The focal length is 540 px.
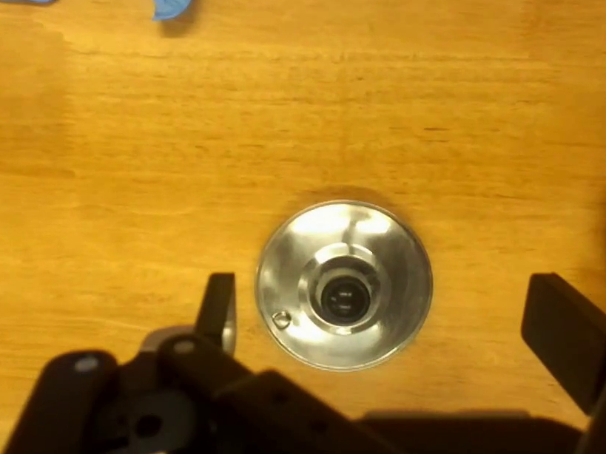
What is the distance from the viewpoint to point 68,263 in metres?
0.30

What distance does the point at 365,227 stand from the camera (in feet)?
0.94

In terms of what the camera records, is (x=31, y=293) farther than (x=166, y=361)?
Yes

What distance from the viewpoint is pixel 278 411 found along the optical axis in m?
0.09

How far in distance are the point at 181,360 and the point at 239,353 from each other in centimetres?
20.3

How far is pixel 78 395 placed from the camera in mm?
95

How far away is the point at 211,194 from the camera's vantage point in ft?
0.96

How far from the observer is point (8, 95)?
0.936 ft

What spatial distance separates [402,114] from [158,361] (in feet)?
0.71

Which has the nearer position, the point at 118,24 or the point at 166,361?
the point at 166,361

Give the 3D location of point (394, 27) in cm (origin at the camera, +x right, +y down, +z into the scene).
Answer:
(4.7, -10.3, 28.3)

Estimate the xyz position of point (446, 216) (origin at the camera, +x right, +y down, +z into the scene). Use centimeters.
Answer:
(7.8, -0.6, 29.7)

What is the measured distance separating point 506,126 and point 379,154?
0.222ft

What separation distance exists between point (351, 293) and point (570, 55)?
0.549 feet

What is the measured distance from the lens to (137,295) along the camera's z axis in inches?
11.86

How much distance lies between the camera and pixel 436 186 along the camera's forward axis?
0.29m

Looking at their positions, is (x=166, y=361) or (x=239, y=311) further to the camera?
(x=239, y=311)

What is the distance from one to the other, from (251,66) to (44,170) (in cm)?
12.6

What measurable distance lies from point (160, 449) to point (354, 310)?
169 millimetres

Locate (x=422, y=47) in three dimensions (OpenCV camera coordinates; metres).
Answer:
(0.062, -0.093, 0.285)

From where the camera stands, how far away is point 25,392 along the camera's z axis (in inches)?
12.15
